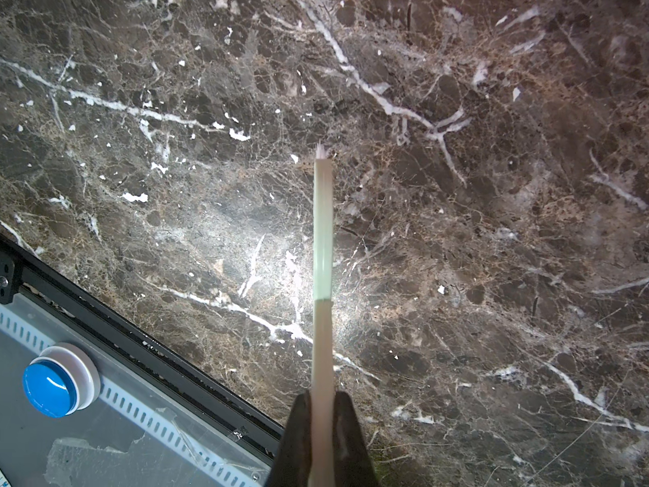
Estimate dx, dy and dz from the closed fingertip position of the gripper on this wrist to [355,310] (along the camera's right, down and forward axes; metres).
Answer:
(0.034, 0.009, 0.180)

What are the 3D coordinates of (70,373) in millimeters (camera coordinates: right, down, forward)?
(-307, 147, 318)

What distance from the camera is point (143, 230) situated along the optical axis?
29.7 cm

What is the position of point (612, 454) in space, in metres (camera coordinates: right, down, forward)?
(0.271, 0.185, 0.255)

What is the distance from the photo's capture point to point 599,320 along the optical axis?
23.7 cm

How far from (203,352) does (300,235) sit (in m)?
0.180

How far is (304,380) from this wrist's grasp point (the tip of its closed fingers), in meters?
0.225

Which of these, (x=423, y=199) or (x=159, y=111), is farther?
(x=159, y=111)

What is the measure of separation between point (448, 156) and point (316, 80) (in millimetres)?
127

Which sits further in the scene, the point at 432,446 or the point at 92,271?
the point at 92,271

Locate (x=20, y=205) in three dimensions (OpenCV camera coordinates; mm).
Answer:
(-362, -42, 319)

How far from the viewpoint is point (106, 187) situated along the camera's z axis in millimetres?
295

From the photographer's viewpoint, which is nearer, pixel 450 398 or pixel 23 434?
pixel 450 398

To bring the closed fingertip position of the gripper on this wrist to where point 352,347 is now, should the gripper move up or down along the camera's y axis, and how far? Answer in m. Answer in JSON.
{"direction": "down", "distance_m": 0.048}

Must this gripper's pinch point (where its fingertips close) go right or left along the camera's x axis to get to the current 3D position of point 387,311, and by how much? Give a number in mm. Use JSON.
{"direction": "right", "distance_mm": 65}

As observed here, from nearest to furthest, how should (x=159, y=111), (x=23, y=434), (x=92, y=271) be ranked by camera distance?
1. (x=159, y=111)
2. (x=92, y=271)
3. (x=23, y=434)

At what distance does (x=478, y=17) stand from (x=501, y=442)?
357mm

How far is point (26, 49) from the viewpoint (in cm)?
28.0

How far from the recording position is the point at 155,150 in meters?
0.277

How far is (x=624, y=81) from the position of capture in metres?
0.205

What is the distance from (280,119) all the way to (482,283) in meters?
0.228

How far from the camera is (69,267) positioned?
12.77 inches

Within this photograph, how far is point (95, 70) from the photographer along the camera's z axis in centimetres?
27.2

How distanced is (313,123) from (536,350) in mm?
279

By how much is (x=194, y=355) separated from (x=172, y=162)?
8.06 inches

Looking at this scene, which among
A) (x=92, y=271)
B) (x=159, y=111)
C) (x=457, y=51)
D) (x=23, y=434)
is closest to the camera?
(x=457, y=51)

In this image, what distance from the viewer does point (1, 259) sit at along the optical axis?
328 millimetres
